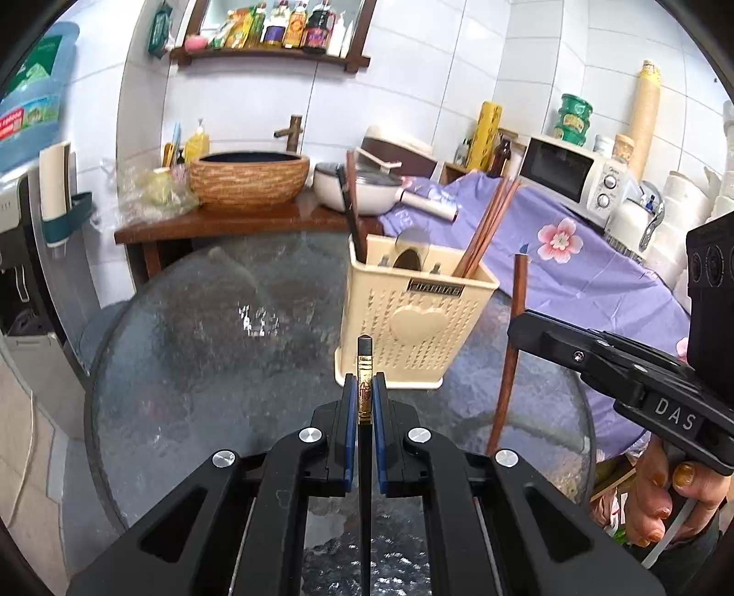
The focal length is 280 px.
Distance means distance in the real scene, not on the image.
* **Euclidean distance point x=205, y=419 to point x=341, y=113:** 45.7 in.
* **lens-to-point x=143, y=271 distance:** 27.5 in.
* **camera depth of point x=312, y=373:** 12.8 in.
